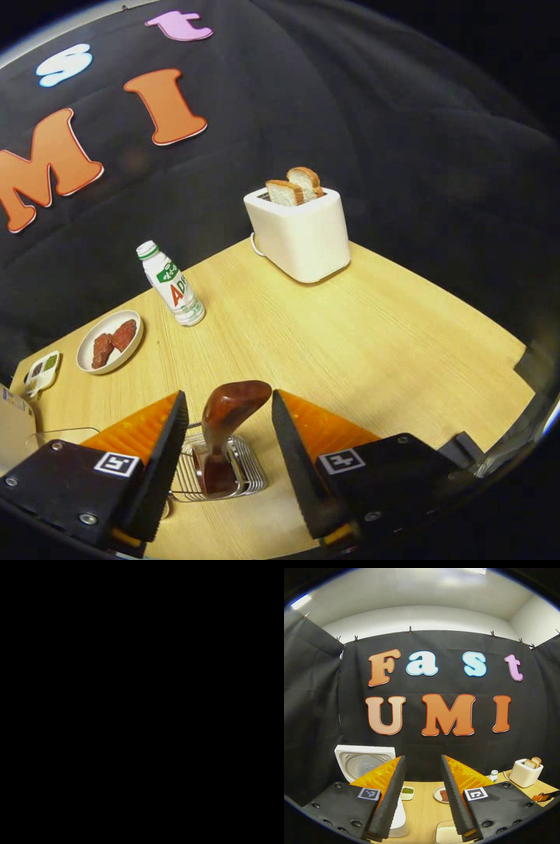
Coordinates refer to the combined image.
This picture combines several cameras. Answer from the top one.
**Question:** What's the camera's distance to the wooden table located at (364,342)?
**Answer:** around 32.6 centimeters

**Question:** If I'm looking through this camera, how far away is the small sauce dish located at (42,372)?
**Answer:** around 41.4 centimeters

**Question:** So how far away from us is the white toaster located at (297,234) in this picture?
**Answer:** around 40.0 centimeters

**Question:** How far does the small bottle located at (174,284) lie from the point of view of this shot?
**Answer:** around 41.7 centimeters

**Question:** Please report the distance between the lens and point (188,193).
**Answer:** around 66.0 centimeters

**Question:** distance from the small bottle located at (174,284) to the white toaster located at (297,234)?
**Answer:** around 23.6 centimeters

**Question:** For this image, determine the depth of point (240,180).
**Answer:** around 71.7 centimeters

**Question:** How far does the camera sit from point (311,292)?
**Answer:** around 45.5 centimeters

